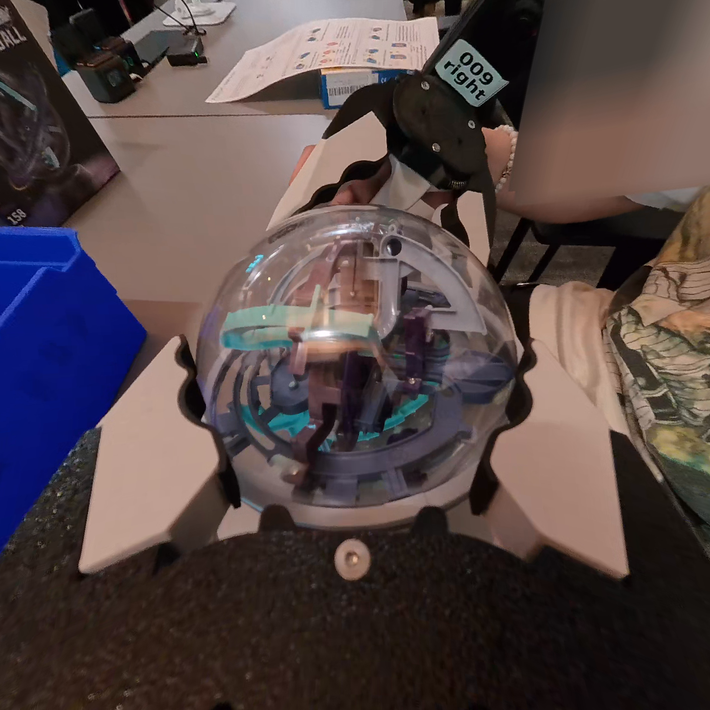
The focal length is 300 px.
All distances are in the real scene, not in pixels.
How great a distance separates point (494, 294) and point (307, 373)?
0.081 metres

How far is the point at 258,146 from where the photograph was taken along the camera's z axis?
0.459 metres

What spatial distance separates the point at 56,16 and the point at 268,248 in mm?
3784

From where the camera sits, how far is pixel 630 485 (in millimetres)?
66

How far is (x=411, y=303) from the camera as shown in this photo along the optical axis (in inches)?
4.46

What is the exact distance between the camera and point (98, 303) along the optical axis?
219 millimetres

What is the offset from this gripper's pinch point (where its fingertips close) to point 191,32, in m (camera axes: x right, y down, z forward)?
(-0.427, -0.829, 0.626)

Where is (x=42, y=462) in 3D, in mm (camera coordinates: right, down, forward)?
(-196, 68, 187)

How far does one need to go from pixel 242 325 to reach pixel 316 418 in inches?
1.73

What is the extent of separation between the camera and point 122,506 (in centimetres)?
6.1

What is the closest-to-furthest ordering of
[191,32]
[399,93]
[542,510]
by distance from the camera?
1. [542,510]
2. [399,93]
3. [191,32]

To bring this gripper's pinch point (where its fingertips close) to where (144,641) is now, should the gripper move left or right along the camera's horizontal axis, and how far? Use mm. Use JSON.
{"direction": "left", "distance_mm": 29}

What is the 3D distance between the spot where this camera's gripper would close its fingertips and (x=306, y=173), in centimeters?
8.7

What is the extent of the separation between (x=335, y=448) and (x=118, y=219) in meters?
0.438

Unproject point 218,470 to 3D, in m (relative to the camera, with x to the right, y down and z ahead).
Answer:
(-0.031, 0.026, 0.068)

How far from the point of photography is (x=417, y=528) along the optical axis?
5.8 cm

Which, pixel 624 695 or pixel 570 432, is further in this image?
pixel 570 432

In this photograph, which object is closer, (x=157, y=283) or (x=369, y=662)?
(x=369, y=662)

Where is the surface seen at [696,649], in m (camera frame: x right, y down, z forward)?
(0.050, 0.043, 0.044)

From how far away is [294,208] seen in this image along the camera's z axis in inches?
6.08

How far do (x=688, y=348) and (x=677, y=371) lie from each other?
21mm

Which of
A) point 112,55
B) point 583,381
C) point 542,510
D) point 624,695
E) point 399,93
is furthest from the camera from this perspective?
point 112,55

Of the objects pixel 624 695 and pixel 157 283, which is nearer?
pixel 624 695

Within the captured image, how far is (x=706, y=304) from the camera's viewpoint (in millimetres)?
247

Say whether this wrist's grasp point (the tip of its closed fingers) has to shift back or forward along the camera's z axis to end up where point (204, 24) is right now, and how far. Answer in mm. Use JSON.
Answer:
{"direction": "forward", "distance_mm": 664}

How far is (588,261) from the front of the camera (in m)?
1.342

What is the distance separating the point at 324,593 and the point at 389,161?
23.7cm
